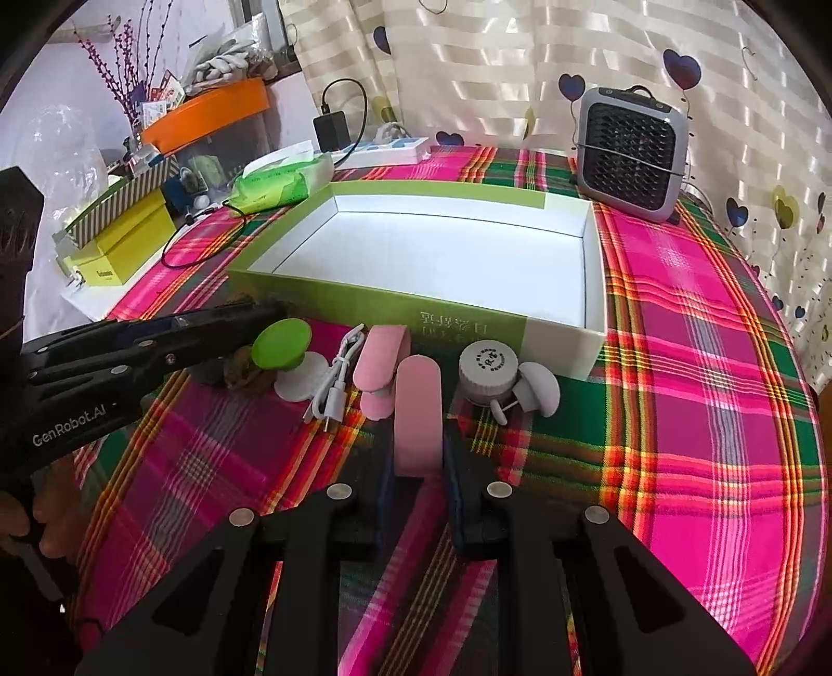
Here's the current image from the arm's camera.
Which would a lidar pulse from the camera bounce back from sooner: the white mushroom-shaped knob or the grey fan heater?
the white mushroom-shaped knob

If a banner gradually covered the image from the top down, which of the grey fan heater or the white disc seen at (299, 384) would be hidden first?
the grey fan heater

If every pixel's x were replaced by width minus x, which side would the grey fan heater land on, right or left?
left

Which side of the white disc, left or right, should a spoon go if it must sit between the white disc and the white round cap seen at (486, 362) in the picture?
right

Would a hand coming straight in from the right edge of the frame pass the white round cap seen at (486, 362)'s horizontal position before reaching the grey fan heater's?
no

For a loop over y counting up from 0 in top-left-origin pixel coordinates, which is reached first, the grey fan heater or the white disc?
the grey fan heater

